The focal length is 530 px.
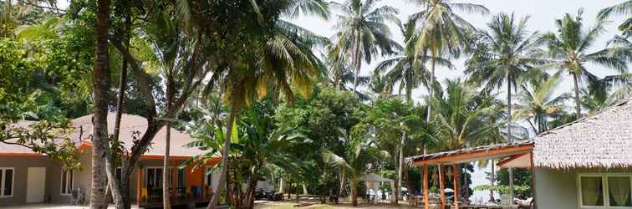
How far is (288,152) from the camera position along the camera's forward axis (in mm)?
24375

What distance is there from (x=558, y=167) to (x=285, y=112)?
657 inches

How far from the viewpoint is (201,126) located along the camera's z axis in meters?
24.7

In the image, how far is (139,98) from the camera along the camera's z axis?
34.6 metres

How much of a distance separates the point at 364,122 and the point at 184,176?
9384 millimetres

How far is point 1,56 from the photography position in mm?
8766

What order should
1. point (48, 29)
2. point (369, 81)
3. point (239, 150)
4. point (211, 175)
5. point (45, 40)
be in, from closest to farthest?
point (45, 40) → point (48, 29) → point (239, 150) → point (211, 175) → point (369, 81)

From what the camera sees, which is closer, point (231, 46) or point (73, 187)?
point (231, 46)

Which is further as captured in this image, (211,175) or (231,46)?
(211,175)

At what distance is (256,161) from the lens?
17.4 m

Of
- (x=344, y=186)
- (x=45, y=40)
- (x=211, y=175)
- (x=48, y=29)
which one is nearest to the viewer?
(x=45, y=40)

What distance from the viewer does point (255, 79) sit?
47.4ft

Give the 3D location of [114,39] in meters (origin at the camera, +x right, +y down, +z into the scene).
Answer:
(-4.46, -1.44, 11.68)

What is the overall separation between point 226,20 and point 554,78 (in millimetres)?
20405

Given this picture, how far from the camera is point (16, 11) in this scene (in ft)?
32.4

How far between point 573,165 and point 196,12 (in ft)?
29.2

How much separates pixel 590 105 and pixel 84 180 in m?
33.0

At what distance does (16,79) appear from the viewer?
29.8 feet

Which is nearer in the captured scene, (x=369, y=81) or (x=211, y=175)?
(x=211, y=175)

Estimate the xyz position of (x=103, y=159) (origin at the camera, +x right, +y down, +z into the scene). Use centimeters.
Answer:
(-377, 97, 933)

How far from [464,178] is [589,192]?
2728 cm

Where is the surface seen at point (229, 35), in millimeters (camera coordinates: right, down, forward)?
(-2023, -1612, 12312)

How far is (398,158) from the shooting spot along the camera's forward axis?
33094mm
